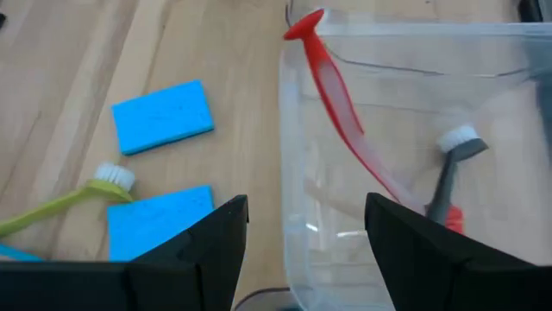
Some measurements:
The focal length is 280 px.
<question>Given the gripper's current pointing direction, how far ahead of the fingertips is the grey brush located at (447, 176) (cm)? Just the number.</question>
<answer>17.2</answer>
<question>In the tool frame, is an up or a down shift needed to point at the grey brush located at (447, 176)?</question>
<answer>down</answer>
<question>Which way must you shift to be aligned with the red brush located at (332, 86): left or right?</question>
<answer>right</answer>
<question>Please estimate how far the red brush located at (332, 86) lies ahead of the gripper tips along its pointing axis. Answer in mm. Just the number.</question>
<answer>100</answer>
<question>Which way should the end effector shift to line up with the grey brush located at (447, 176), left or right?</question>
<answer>right</answer>
